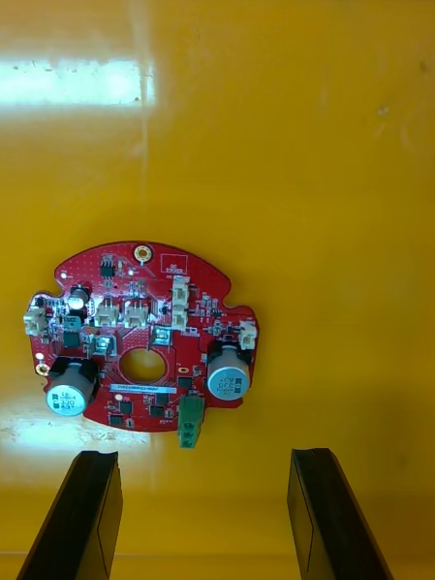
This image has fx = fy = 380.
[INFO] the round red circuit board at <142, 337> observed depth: 15.2 cm
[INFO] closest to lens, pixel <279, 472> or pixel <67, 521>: Pixel <67, 521>
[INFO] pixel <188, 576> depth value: 19.6 cm
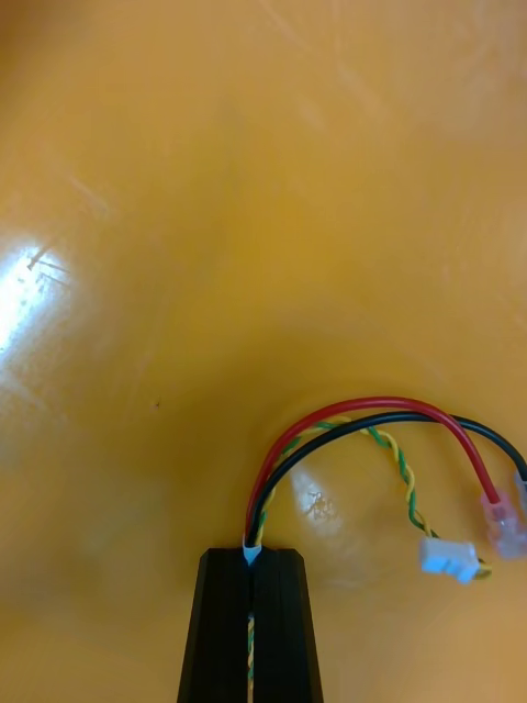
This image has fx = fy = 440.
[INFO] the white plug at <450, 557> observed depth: 7.3 cm
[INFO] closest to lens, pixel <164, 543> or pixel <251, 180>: Pixel <251, 180>
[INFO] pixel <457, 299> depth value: 7.5 cm
